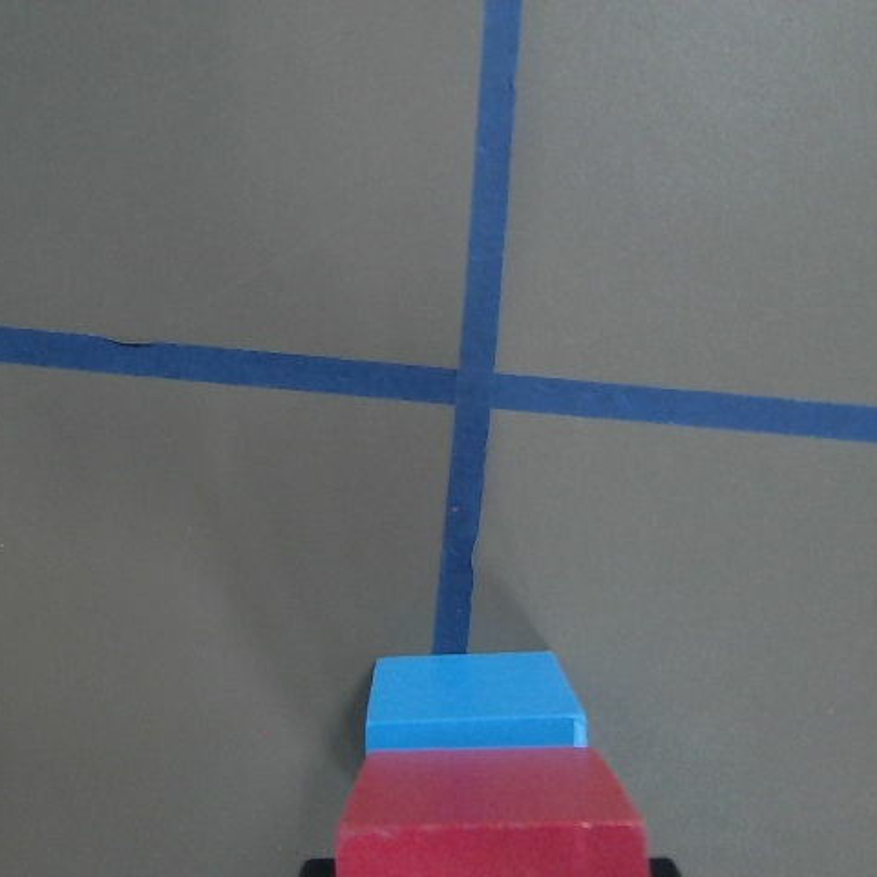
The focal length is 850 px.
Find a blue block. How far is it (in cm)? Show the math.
Pixel: (472, 706)
Edge pixels: (369, 704), (577, 699)
Apparent size = √((577 − 369)² + (704 − 699)²) = 208 px
True size ≈ 4.9 cm
Depth = focal length × true size ÷ apparent size = 850 × 4.9 ÷ 208 = 20.0 cm
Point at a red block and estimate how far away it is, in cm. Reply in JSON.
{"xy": [492, 813], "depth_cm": 14.7}
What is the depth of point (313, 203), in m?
0.233
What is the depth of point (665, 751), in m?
0.241
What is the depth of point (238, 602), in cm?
23.9
